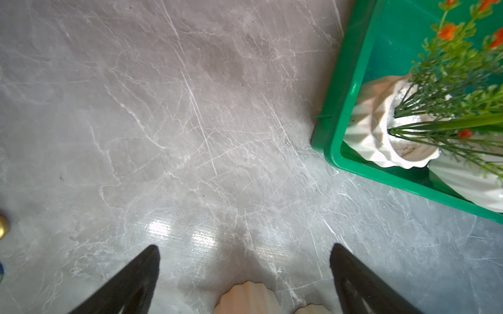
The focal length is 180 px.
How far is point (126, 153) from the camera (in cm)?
19.5
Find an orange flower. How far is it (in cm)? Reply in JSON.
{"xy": [446, 34], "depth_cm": 9.9}
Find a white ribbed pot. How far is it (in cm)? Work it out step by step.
Pixel: (365, 138)
Edge pixels: (367, 82), (399, 166)
Size in the image = sqrt((399 - 367)^2 + (166 - 82)^2) = 90 px
Physical size ≈ 8.5 cm
Distance from the camera = focal length * physical size / size in the image = 180 * 8.5 / 90 = 17.0 cm
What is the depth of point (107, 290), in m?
0.063
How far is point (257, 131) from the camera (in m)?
0.220
